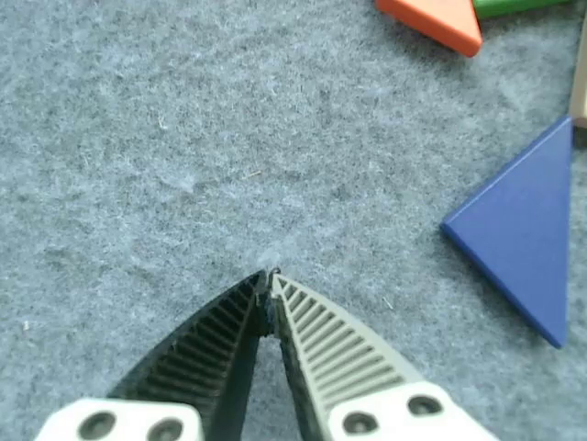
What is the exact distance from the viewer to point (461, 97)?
0.425 ft

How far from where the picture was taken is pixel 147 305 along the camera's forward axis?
0.138 m

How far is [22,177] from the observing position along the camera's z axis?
145 mm

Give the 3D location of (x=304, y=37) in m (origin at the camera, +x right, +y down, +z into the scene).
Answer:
(0.004, -0.060, 0.136)

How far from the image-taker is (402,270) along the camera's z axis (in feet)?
0.423

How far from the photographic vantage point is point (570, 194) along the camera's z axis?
0.383ft

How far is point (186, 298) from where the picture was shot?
137mm

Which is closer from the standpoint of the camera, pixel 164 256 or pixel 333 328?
pixel 333 328

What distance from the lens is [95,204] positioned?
14.2cm

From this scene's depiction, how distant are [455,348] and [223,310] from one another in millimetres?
71

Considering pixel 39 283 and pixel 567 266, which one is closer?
pixel 567 266

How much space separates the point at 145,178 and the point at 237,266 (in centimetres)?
4.3

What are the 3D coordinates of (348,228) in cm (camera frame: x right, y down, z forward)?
(1.8, 0.2, 13.2)

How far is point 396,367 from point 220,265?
6.9cm

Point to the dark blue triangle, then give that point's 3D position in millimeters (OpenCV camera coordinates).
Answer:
(523, 243), at (65, 6, 117)

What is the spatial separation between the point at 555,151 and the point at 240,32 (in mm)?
103

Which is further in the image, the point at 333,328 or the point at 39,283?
the point at 39,283

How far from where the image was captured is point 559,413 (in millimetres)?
122
